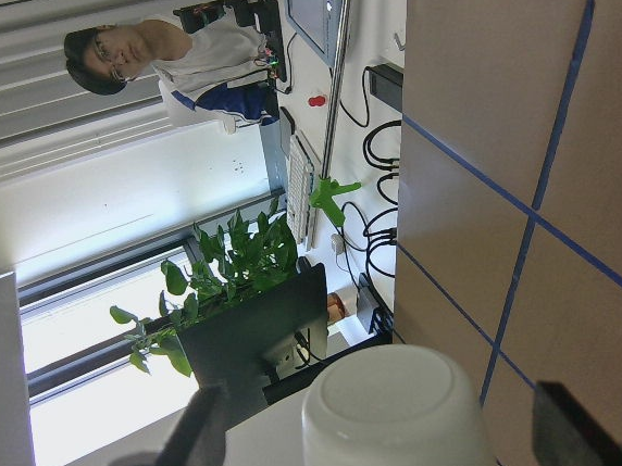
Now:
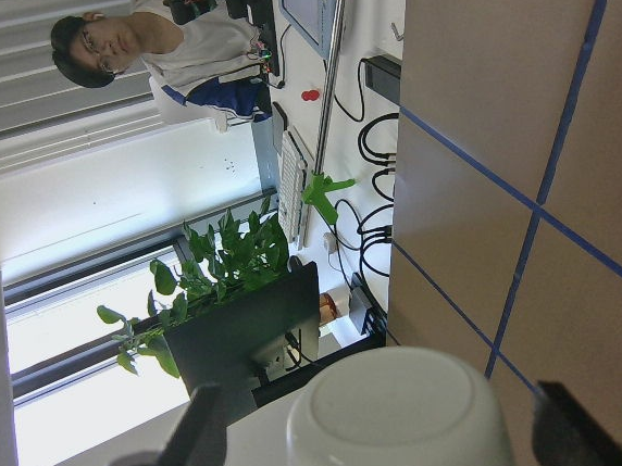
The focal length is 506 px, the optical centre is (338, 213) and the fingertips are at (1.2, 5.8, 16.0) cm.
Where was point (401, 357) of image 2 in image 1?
[396, 353]
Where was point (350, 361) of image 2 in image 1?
[352, 358]
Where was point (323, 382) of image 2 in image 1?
[330, 374]
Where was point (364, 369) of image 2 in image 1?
[365, 363]
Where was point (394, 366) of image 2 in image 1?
[389, 360]
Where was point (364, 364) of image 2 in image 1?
[365, 359]
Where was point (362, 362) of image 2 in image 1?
[363, 357]
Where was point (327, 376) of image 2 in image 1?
[334, 369]
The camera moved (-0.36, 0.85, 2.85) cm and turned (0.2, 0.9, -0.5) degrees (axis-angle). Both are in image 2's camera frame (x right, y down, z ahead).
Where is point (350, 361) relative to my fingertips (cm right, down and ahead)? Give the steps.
Same point in image 1: (352, 358)
Lens distortion: small
With the camera's turn undone = (352, 358) rotated by (-0.2, -0.9, 0.5) degrees = (343, 360)
Parallax in x = 343 − 350 = -7 px, too small to triangulate
Depth by eye ≈ 14.8 cm
Right of the camera = (x − centre x) × depth / focal length = (350 − 338) × 14.8 / 506 = 0.4 cm
Down from the camera = (y − centre y) × depth / focal length = (361 − 213) × 14.8 / 506 = 4.3 cm
From the fingertips = (right, down, depth) − fingertips = (0.4, 4.3, 14.8) − (1.2, 5.8, 16.0) = (-0.8, -1.5, -1.2) cm
Between the fingers? maybe
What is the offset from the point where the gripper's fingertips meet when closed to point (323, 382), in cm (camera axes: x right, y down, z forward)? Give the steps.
Same point in image 1: (330, 374)
Lens distortion: small
With the camera's turn undone = (330, 374) rotated by (-0.2, -0.9, 0.5) degrees = (321, 376)
Parallax in y = 376 − 382 = -6 px, too small to triangulate
Depth by eye ≈ 14.0 cm
Right of the camera = (x − centre x) × depth / focal length = (323 − 338) × 14.0 / 506 = -0.4 cm
Down from the camera = (y − centre y) × depth / focal length = (382 − 213) × 14.0 / 506 = 4.7 cm
From the fingertips = (right, down, depth) − fingertips = (-0.4, 4.7, 14.0) − (1.2, 5.8, 16.0) = (-1.6, -1.1, -2.0) cm
Between the fingers? maybe
